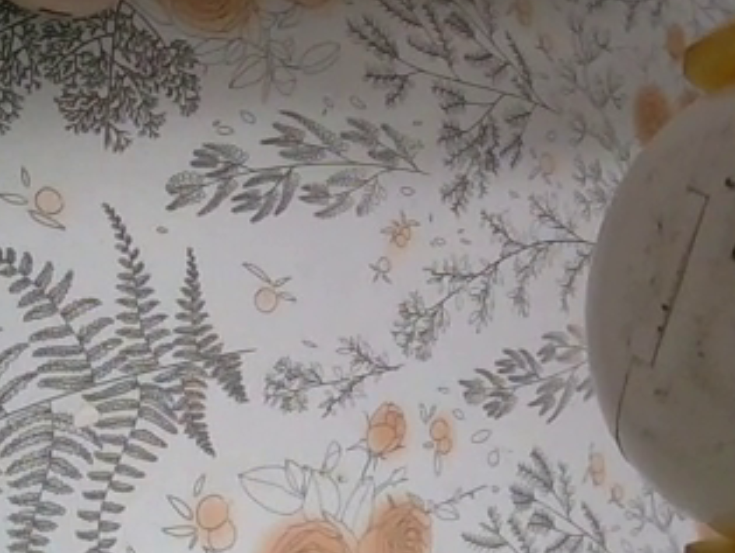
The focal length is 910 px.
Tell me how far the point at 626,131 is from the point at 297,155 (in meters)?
0.20

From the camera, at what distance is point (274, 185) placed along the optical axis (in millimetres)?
296

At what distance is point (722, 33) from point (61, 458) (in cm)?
20.2

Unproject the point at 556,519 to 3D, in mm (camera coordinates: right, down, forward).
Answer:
(79, 101, 372)

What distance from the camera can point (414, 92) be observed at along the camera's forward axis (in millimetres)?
342

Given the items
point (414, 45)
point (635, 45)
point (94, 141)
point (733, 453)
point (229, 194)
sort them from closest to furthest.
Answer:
point (733, 453) < point (94, 141) < point (229, 194) < point (414, 45) < point (635, 45)

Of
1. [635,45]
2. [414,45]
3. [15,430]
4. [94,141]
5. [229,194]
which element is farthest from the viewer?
[635,45]

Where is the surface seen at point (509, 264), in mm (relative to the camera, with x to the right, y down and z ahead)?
(58, -5, 369)

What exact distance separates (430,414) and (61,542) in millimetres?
140

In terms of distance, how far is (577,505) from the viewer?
0.38 metres

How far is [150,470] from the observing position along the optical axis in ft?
0.84

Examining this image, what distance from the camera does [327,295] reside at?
30.5 cm

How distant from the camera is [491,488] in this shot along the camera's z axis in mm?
347

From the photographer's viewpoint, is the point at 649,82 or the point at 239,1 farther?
the point at 649,82

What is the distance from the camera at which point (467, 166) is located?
1.176ft

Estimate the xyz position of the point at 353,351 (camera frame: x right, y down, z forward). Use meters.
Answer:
(-0.004, 0.026, 0.310)

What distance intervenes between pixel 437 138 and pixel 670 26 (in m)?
0.20

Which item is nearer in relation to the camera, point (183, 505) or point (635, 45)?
point (183, 505)

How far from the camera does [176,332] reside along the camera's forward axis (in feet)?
0.88

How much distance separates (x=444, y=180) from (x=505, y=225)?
37mm

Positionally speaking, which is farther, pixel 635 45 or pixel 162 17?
pixel 635 45

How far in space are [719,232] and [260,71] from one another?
0.23 metres

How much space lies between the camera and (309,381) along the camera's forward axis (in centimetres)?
29.6
